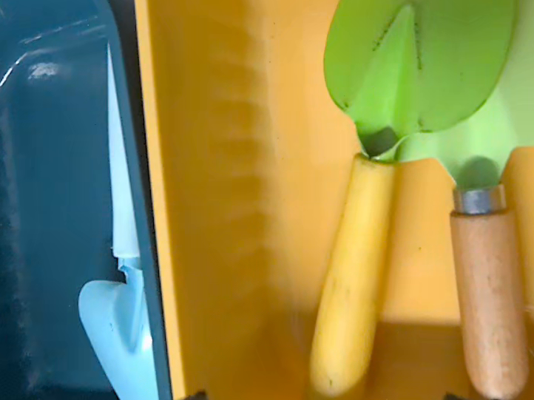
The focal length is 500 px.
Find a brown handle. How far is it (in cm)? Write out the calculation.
Pixel: (486, 234)
Endpoints: (459, 302), (522, 296)
Apparent span = sqrt((522 - 459)**2 + (302 - 296)**2) = 63 px
True span ~ 2.2 cm
Depth = focal length * true span / apparent span = 500 * 2.2 / 63 = 17.5 cm
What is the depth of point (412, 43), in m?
0.177
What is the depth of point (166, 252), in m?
0.172
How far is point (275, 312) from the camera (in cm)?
22.1
